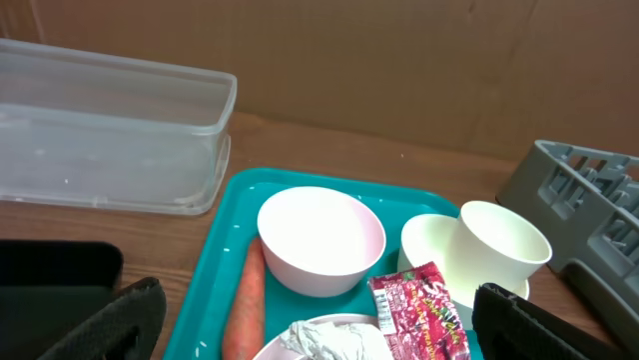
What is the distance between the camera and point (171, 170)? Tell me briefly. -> Point (171, 170) sits 0.318 meters from the camera.
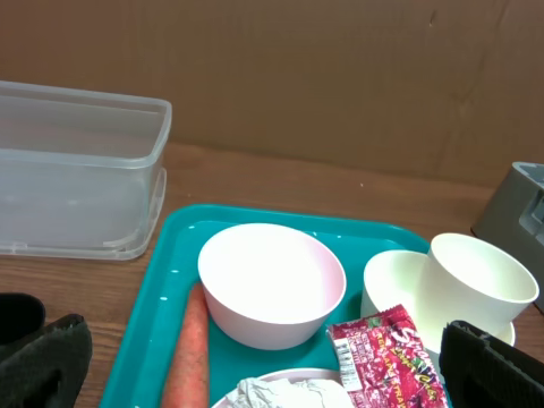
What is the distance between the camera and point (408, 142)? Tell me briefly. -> Point (408, 142) sits 0.612 meters from the camera.
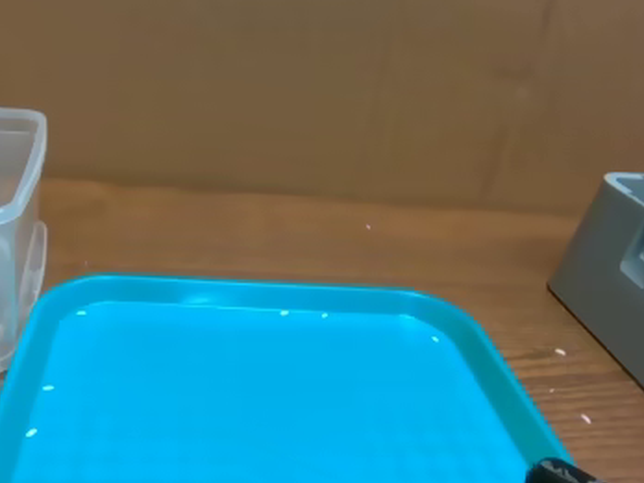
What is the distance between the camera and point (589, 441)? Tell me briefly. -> Point (589, 441) sits 0.377 meters from the camera.
